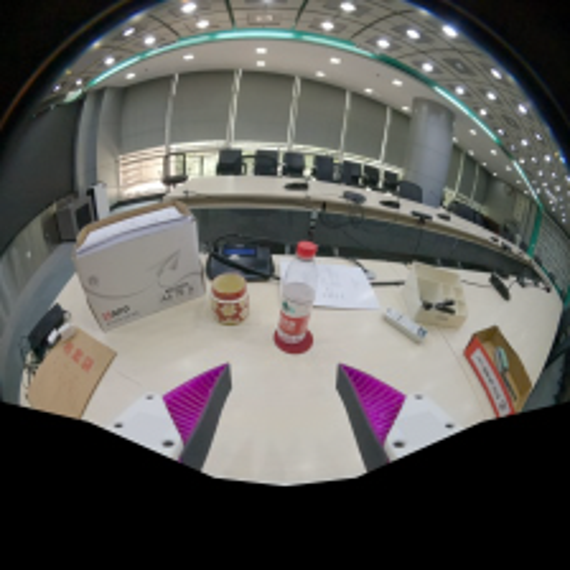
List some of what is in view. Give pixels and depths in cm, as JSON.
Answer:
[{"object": "white cardboard box", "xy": [138, 263], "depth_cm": 40.3}, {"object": "red cap", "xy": [306, 250], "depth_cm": 36.1}, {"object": "small red-and-yellow cup", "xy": [230, 298], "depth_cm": 46.2}]

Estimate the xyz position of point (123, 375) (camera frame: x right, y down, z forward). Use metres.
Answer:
(-0.339, 0.190, 0.336)

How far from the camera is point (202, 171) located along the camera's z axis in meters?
3.95

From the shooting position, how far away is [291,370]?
0.42 metres

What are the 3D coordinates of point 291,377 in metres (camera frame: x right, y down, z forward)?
(0.010, 0.185, 0.412)

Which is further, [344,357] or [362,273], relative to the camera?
[362,273]

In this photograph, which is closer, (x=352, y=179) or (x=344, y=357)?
(x=344, y=357)

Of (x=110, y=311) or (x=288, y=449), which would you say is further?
(x=110, y=311)

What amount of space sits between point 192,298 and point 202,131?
15.048 ft

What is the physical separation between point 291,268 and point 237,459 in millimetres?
340

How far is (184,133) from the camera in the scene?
11.180 ft

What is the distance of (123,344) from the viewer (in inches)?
15.60

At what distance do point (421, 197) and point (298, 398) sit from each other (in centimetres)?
356.6

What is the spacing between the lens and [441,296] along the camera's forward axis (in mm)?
571

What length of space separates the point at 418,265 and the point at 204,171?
15.338 ft

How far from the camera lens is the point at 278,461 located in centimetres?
26.8

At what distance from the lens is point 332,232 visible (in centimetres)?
214.6

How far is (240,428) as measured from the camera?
312 mm
